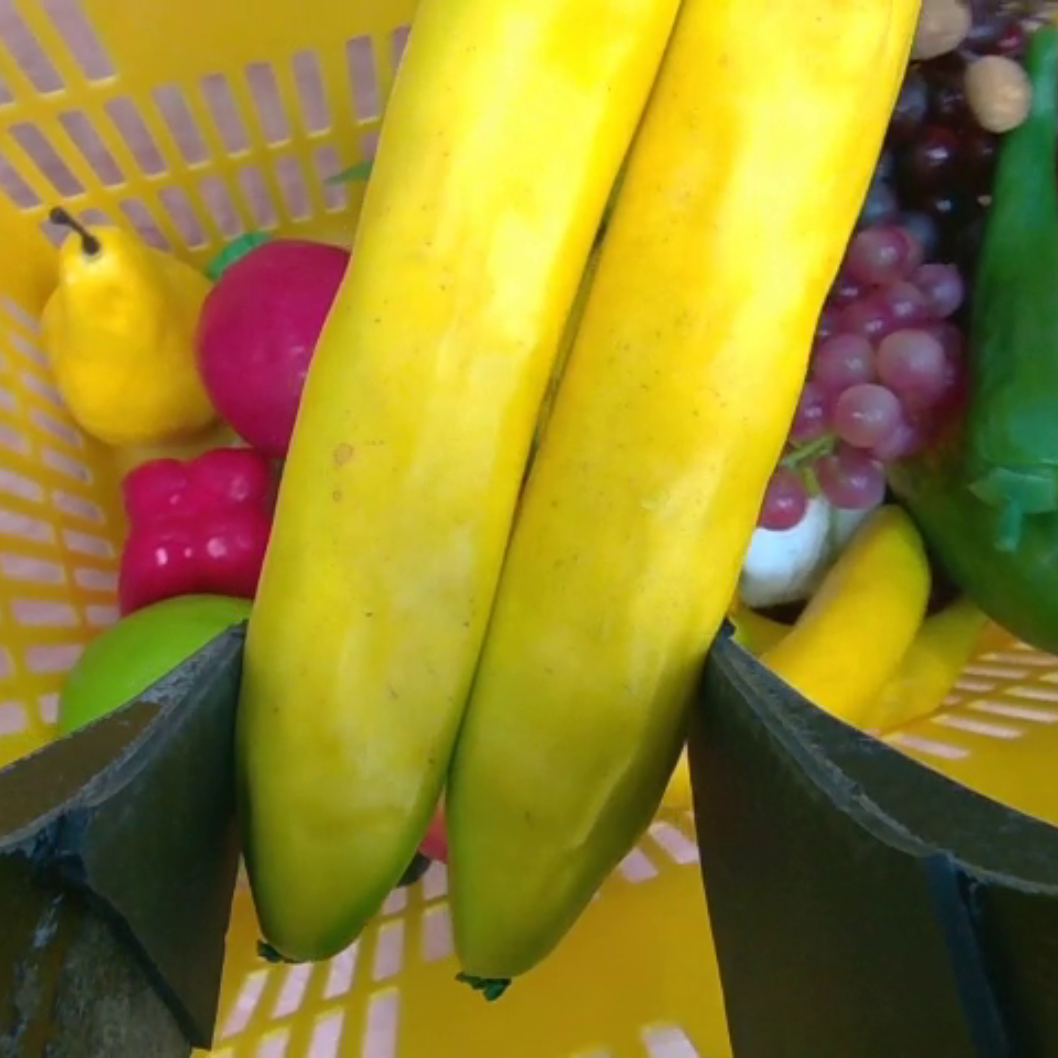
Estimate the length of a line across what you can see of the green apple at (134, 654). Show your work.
True span: about 5.3 cm
Endpoints: (60, 705), (222, 595)
Apparent span = sqrt((222 - 60)^2 + (705 - 595)^2) = 196 px
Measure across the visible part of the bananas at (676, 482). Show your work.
True span: about 3.1 cm
Endpoints: (542, 439), (760, 510)
Apparent span = sqrt((760 - 542)^2 + (510 - 439)^2) = 229 px
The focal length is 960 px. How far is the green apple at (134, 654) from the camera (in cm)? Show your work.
Depth = focal length * true span / apparent span = 960 * 5.3 / 196 = 26.0 cm
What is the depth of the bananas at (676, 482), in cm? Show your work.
Depth = focal length * true span / apparent span = 960 * 3.1 / 229 = 13.0 cm
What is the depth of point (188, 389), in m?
0.332
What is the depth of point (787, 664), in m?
0.276
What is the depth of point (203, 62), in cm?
28.6
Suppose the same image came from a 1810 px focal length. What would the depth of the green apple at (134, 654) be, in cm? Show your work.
Depth = focal length * true span / apparent span = 1810 * 5.3 / 196 = 48.9 cm
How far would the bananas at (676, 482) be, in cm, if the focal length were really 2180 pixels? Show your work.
Depth = focal length * true span / apparent span = 2180 * 3.1 / 229 = 29.5 cm
